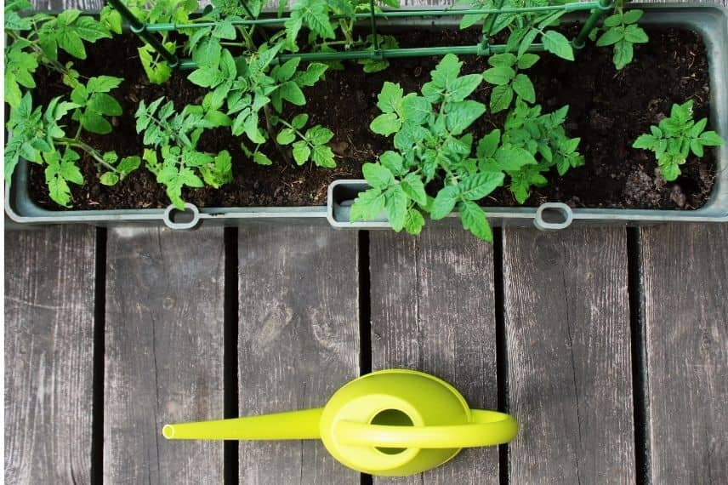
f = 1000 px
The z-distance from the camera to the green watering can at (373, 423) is 46.3 inches.
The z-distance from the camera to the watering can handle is 40.4 inches.
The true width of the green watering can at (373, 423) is 4.5 inches.
